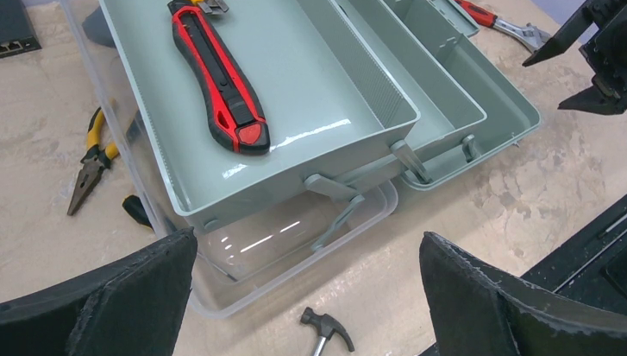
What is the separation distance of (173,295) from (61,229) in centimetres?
37.6

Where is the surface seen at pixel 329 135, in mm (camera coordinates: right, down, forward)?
(12, -33, 283)

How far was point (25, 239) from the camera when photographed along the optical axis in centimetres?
40.9

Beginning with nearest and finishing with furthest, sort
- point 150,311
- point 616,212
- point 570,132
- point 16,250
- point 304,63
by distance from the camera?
1. point 150,311
2. point 304,63
3. point 16,250
4. point 616,212
5. point 570,132

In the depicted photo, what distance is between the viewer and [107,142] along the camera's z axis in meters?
0.47

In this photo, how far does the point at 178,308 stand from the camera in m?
0.13

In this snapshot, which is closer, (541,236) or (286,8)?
(286,8)

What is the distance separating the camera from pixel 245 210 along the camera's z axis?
0.783 ft

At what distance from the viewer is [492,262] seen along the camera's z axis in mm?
459

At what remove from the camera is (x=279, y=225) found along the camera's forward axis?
450 mm

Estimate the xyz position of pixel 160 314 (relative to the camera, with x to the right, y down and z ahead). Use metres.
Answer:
(-0.047, 0.042, 0.115)

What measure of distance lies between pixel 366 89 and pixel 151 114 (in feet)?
0.53

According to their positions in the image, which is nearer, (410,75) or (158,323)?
(158,323)

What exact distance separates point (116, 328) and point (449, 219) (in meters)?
0.45

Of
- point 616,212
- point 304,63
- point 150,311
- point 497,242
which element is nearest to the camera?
point 150,311

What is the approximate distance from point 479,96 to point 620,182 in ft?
0.91

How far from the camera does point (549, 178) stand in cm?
53.3

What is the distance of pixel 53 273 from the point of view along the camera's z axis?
15.61 inches

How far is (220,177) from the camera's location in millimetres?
256

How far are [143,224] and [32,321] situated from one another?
15.45 inches

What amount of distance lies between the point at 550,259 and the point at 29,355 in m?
0.55

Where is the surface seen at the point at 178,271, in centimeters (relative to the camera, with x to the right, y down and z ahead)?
(-4.6, 3.2, 12.9)

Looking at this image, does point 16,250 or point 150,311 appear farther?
point 16,250
